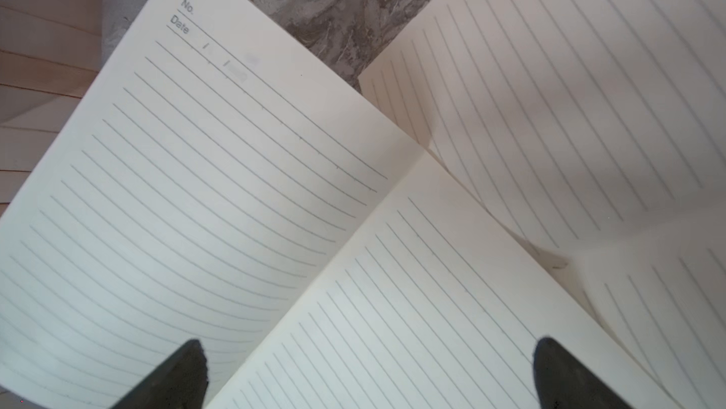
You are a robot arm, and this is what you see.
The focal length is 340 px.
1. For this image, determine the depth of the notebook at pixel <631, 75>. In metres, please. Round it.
0.13 m
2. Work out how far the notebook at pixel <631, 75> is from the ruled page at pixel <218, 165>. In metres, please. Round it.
0.18 m
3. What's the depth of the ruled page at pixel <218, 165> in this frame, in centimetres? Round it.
16 cm
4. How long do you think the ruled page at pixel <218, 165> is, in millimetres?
219 mm
